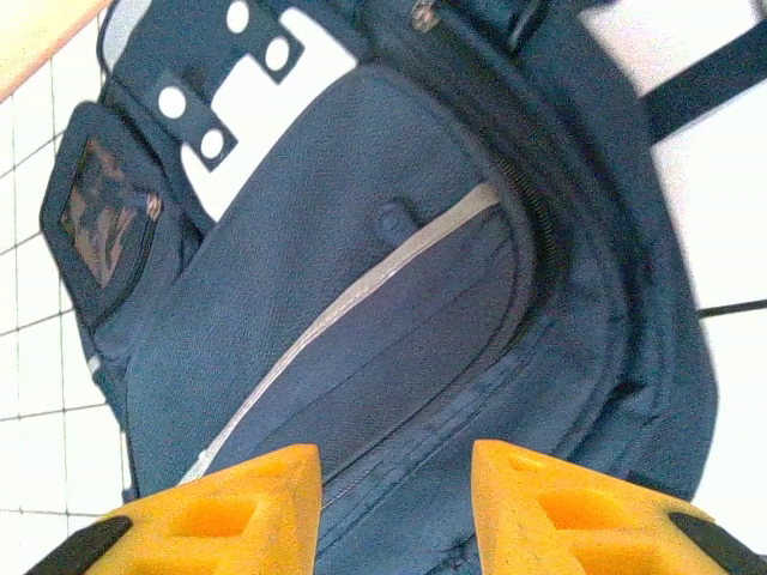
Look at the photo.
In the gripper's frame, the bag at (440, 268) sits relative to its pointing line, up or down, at two millimetres up.
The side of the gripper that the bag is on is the right.
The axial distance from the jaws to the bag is ninety-three millimetres.
